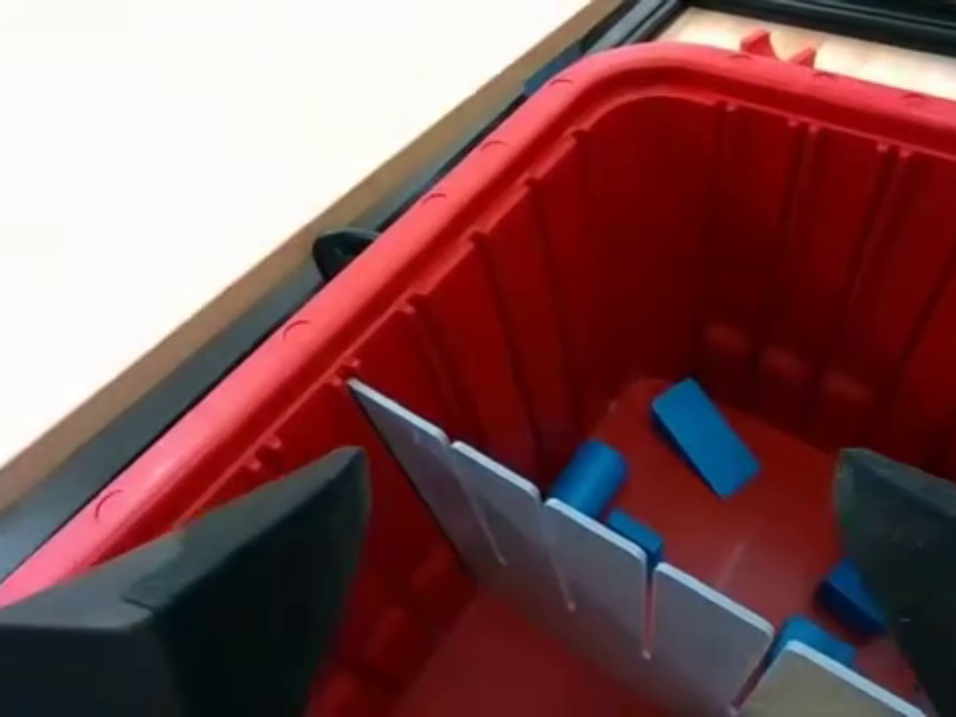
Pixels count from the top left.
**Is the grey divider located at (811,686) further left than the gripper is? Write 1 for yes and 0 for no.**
0

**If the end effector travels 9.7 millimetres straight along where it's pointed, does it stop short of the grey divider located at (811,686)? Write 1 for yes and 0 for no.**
1

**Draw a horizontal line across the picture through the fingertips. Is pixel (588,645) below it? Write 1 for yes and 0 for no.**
1

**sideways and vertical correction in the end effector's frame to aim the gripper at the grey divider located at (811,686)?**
right by 53 millimetres, then down by 69 millimetres

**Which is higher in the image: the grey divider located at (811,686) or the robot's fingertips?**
the robot's fingertips

